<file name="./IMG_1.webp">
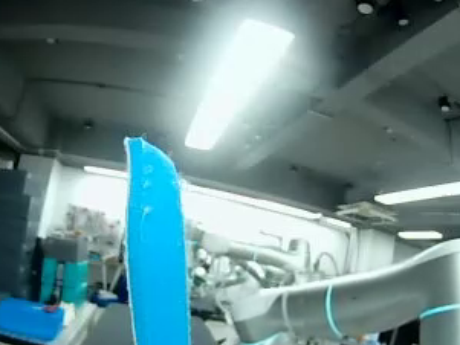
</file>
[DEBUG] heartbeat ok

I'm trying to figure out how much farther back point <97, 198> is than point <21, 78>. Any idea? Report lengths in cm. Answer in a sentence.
The gap is 107 cm.
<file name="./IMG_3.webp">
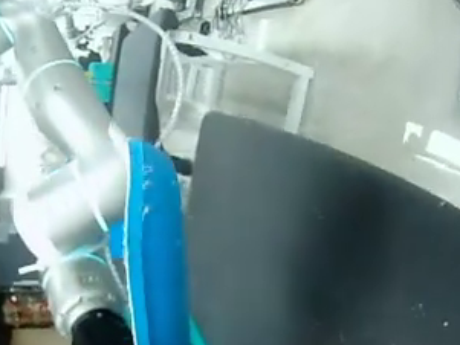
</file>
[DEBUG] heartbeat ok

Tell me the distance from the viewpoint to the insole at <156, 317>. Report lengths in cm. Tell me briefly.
Looks like 7 cm.
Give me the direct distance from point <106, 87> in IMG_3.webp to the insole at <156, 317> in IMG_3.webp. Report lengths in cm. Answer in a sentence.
It's about 271 cm.
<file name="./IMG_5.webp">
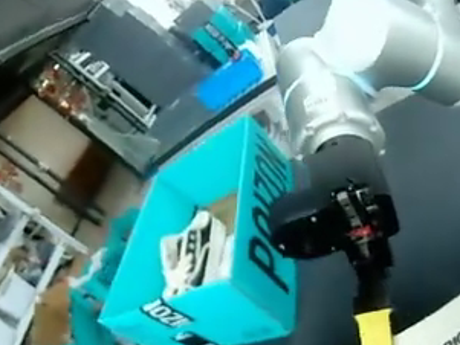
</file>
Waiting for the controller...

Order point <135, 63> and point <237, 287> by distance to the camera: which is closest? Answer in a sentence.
That would be point <237, 287>.
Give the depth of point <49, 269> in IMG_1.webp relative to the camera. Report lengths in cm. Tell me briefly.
Depth: 159 cm.
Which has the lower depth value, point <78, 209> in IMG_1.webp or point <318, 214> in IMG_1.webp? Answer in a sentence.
Point <78, 209> in IMG_1.webp is in front.
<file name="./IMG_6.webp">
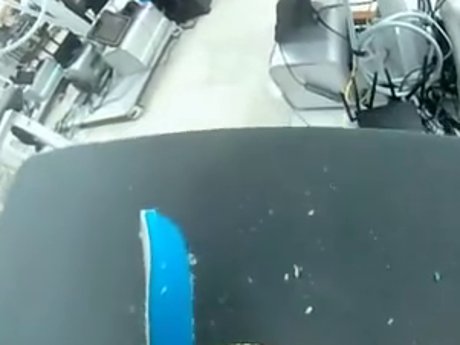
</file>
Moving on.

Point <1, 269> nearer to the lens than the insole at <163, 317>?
no
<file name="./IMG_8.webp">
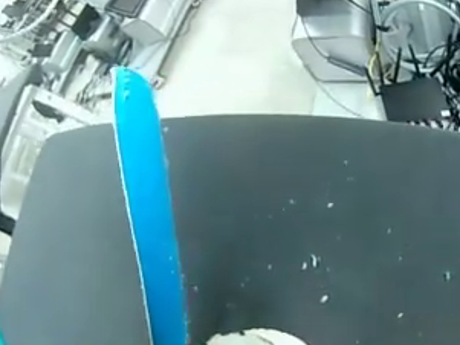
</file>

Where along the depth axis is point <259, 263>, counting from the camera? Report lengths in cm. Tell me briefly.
21 cm.
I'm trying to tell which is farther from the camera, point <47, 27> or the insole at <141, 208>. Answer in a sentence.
The farther one is point <47, 27>.
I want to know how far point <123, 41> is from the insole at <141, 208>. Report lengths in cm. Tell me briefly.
225 cm or so.
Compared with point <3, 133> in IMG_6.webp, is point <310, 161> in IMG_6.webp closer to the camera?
yes
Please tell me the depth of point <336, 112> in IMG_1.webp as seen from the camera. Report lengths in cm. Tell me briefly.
Maybe 256 cm.
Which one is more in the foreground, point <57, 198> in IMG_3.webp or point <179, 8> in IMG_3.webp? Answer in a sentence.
Point <57, 198> in IMG_3.webp sits closer.
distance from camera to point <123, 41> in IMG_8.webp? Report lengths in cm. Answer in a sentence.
It's about 203 cm away.
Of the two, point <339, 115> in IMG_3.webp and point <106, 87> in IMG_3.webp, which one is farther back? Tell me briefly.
Point <106, 87> in IMG_3.webp.
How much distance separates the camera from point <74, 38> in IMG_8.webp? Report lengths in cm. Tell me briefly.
267 cm from the camera.
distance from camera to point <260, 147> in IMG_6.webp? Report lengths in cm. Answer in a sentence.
It's roughly 24 cm from the lens.
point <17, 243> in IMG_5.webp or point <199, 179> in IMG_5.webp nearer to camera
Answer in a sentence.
Point <199, 179> in IMG_5.webp is nearer.
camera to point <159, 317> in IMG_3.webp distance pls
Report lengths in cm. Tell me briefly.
Close to 7 cm.
